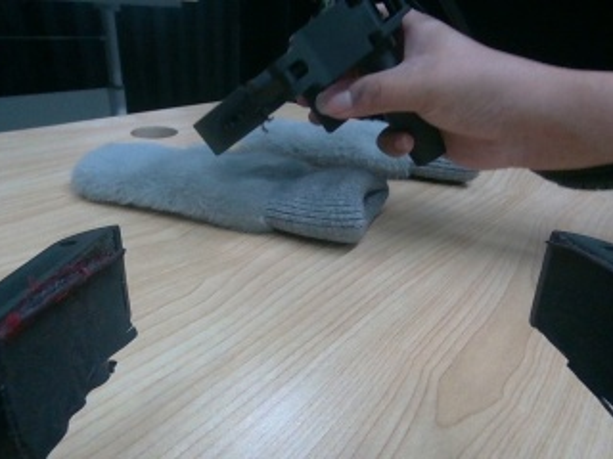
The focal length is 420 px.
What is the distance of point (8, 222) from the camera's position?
25.6 centimetres

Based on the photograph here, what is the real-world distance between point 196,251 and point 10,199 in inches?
5.98

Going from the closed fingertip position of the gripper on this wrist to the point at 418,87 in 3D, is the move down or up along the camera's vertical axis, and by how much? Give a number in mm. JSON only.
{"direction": "up", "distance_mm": 82}

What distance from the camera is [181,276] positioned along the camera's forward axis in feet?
0.734

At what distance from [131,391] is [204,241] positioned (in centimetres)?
11.5

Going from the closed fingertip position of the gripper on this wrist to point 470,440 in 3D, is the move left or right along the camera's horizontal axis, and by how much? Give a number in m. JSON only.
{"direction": "right", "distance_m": 0.053}

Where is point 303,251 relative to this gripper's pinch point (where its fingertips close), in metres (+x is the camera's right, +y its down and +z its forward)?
(-0.007, 0.006, 0.143)

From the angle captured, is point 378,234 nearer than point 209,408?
No

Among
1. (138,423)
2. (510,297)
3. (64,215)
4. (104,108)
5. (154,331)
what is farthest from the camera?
(104,108)

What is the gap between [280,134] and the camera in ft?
1.263

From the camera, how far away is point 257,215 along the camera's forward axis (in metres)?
0.263

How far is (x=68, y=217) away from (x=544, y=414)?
0.932 ft

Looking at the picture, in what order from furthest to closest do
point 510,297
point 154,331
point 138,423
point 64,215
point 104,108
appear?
point 104,108, point 64,215, point 510,297, point 154,331, point 138,423

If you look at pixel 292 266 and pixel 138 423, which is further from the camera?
pixel 292 266

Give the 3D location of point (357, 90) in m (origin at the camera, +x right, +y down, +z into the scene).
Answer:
(0.027, -0.076, 0.227)

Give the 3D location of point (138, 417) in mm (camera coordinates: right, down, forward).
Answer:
(-60, 68, 146)

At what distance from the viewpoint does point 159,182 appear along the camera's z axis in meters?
0.275

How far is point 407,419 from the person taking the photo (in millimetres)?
155

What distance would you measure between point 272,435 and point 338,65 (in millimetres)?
178

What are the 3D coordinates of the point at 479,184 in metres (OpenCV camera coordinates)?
(0.160, -0.042, 0.390)

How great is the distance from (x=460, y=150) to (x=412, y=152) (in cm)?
2.8

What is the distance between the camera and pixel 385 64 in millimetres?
237

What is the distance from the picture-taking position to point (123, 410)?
0.485 feet

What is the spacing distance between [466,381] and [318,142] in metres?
0.253

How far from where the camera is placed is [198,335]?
0.185 m

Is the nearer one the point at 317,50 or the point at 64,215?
the point at 317,50

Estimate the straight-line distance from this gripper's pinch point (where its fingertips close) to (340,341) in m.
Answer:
0.088
